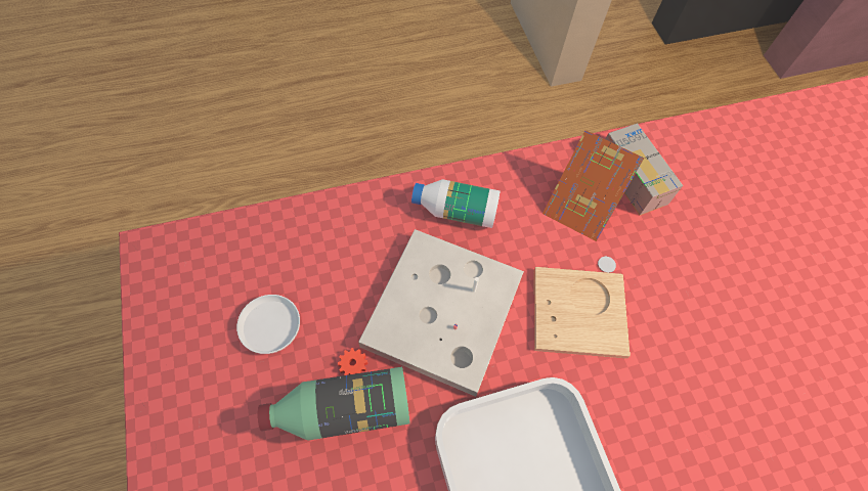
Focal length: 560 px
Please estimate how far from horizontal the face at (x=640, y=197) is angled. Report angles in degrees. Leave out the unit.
90
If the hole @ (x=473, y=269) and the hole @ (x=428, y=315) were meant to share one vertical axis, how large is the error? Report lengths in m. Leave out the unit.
0.091
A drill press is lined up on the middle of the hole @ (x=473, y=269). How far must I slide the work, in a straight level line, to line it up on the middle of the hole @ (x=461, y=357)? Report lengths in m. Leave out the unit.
0.124
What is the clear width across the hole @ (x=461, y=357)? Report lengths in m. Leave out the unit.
0.029
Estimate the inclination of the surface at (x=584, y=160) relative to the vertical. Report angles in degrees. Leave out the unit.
39
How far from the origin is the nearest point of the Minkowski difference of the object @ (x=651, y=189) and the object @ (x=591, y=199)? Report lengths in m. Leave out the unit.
0.013
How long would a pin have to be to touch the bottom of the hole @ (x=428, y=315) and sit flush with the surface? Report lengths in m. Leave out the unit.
0.008
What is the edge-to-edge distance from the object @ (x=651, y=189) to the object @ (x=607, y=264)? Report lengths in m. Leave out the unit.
0.090
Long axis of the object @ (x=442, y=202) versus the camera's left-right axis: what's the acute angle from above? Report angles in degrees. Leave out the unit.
12
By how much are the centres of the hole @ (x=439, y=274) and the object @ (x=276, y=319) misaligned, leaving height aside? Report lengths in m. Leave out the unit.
0.234
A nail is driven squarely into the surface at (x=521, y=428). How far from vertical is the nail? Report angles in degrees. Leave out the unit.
0
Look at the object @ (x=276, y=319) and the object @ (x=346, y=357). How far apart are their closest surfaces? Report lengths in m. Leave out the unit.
0.063
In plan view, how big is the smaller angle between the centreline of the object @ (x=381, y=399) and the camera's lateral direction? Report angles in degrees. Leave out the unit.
9
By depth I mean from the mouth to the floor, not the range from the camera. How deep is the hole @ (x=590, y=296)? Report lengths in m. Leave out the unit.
0.005
